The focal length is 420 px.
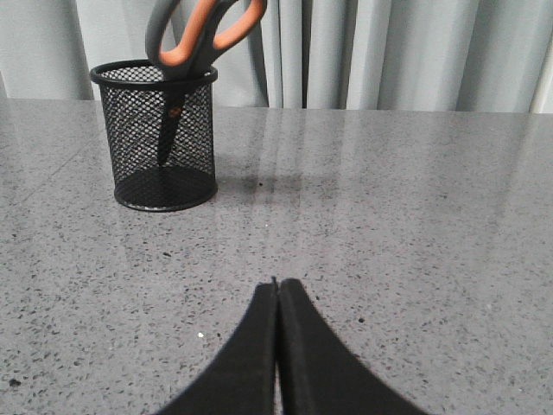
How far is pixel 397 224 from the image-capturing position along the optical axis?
1.027 ft

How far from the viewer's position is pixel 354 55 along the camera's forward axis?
0.581 m

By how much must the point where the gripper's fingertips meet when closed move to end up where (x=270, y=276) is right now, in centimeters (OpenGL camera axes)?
(-0.6, -1.5, -13.6)

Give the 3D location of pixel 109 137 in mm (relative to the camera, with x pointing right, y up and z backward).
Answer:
(-123, 44, -307)

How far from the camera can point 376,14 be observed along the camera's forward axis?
0.547 m

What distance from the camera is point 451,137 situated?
0.499 meters

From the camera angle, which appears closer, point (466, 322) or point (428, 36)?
point (466, 322)

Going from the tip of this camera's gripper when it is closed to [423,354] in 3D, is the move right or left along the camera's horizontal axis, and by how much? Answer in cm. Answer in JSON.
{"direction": "right", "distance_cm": 6.8}

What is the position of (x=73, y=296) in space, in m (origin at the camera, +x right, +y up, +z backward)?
(-0.113, -0.053, -0.232)

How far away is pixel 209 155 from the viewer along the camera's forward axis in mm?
330

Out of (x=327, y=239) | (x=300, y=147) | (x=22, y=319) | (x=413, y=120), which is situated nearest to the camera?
(x=22, y=319)

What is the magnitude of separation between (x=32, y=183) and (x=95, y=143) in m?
0.099

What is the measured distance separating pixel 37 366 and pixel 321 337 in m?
0.166

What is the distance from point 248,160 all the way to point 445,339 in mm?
258

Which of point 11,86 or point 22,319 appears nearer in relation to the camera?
point 22,319

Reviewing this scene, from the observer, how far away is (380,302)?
236 mm

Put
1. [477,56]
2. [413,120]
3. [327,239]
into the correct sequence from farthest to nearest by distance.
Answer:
[477,56]
[413,120]
[327,239]

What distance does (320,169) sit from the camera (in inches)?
15.77

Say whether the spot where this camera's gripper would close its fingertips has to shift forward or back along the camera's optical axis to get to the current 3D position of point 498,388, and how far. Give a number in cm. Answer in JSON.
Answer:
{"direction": "forward", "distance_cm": 7.0}

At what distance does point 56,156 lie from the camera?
1.331 ft

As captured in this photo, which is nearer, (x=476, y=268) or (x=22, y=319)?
(x=22, y=319)

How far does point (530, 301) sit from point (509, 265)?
3.4 cm

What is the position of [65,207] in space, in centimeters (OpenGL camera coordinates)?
(-16.1, -0.6, -32.0)

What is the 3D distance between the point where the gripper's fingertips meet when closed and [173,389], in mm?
94

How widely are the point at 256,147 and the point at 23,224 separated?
22.8 centimetres

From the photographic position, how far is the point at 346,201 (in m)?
0.345

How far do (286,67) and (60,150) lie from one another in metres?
0.308
